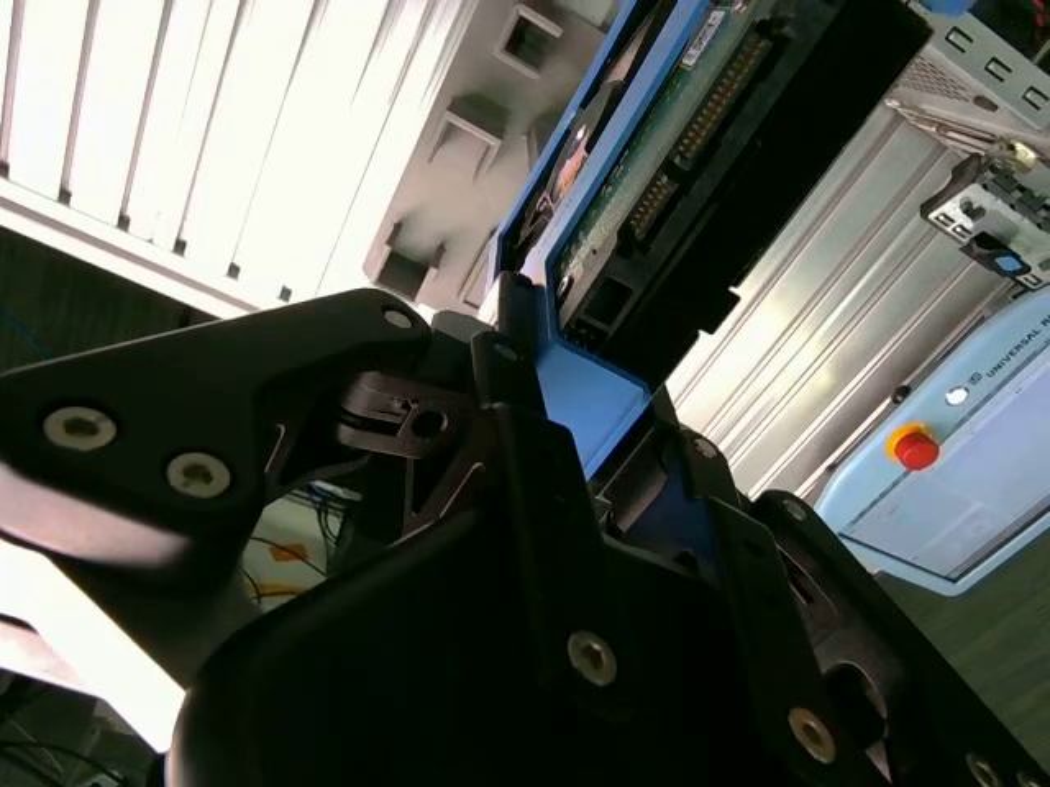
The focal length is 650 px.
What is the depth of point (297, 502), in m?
1.478
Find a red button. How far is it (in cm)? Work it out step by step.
Location: (916, 450)
Opposite edges: (903, 437), (930, 465)
Span in the image = √((930 - 903)² + (465 - 437)²) = 39 px
Physical span ≈ 3.0 cm
Depth = focal length × physical span / span in the image = 650 × 3.0 / 39 = 50.0 cm
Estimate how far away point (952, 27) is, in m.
0.246
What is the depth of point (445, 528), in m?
0.083
